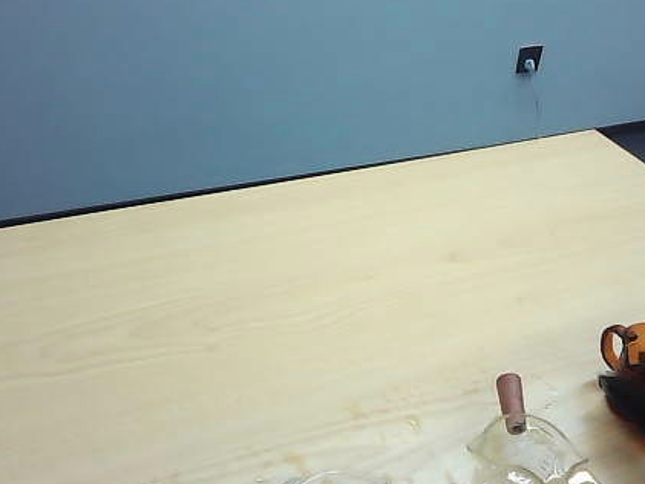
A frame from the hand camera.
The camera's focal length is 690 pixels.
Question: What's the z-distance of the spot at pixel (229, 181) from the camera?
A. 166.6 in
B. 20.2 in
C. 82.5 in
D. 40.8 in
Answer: C

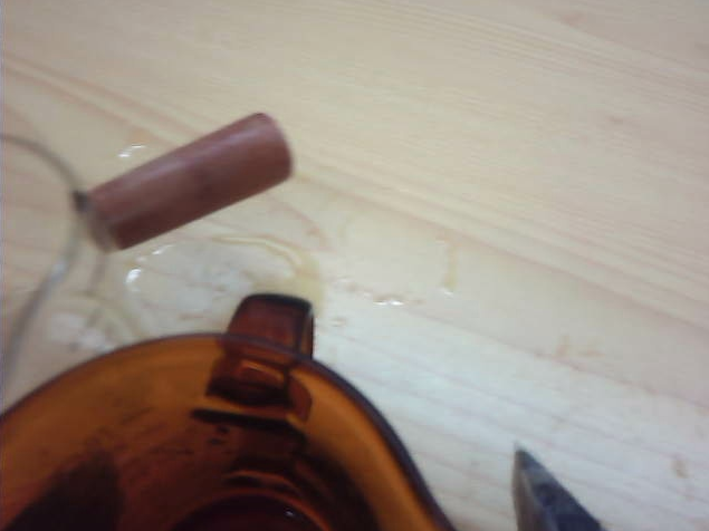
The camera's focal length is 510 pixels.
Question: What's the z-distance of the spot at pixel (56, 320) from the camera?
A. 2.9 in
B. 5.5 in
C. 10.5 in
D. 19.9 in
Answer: B

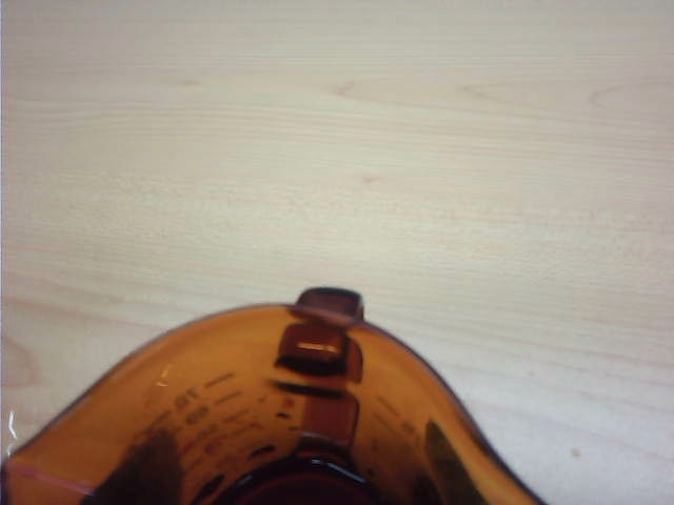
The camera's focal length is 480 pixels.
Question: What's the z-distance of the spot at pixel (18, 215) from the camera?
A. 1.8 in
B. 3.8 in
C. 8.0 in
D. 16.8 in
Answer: C

